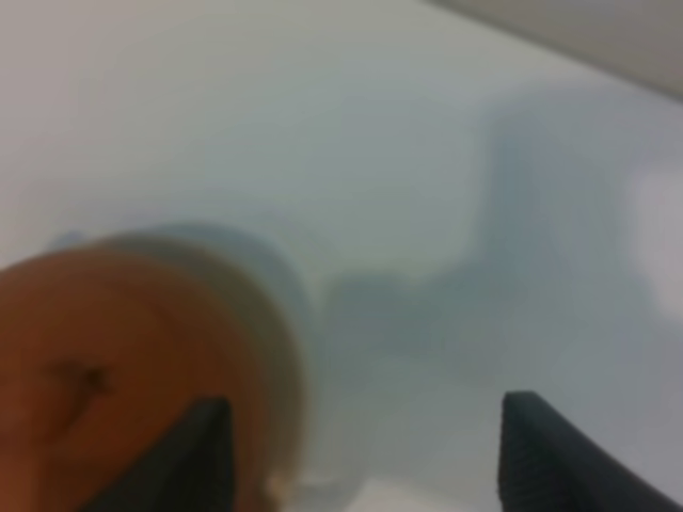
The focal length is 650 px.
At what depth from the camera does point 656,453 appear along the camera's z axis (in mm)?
213

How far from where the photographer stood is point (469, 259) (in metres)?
0.226

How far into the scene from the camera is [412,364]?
8.45 inches

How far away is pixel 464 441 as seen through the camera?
20.9 centimetres

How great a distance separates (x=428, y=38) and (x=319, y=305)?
0.111 meters

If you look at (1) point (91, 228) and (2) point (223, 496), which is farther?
(1) point (91, 228)

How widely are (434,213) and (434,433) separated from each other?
0.075 m

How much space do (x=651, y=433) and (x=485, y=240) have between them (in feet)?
0.271

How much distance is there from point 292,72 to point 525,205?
0.097 meters

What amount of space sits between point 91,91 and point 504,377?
0.569 feet

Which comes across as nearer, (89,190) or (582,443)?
(582,443)

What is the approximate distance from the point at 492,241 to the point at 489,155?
3.3 centimetres

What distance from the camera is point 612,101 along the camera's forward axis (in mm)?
245

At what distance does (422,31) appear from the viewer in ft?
0.814

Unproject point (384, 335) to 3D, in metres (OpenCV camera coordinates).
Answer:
(0.014, 0.026, 0.217)

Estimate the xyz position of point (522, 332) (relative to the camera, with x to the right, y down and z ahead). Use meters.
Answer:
(0.060, 0.025, 0.220)

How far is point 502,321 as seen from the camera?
22.1 centimetres

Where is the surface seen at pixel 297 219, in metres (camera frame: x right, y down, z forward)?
(-0.016, -0.013, 0.225)

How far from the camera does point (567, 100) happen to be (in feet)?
0.800

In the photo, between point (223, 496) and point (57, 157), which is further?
point (57, 157)

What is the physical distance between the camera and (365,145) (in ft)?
0.769
